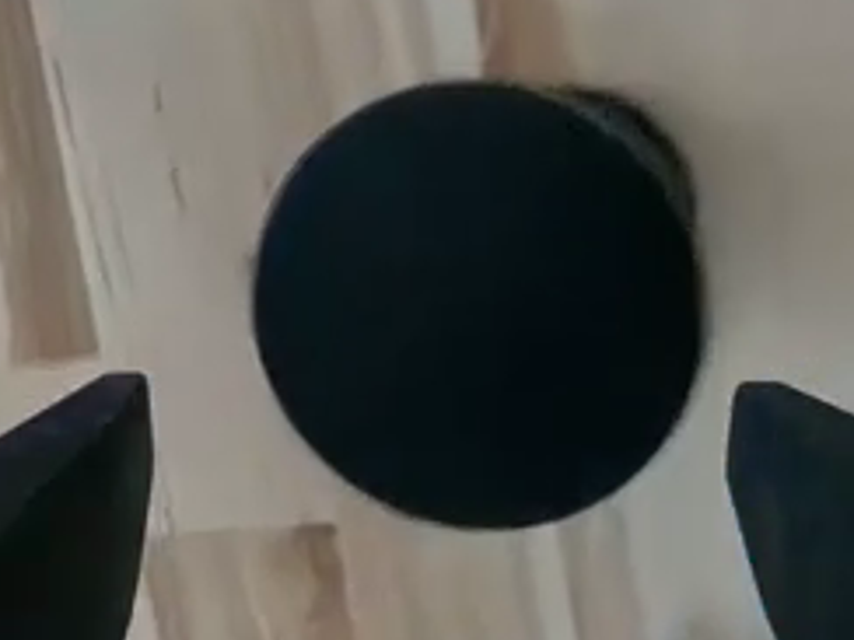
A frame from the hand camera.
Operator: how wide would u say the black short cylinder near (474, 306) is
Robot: 0.044 meters
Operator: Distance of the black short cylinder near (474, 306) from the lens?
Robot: 0.112 meters
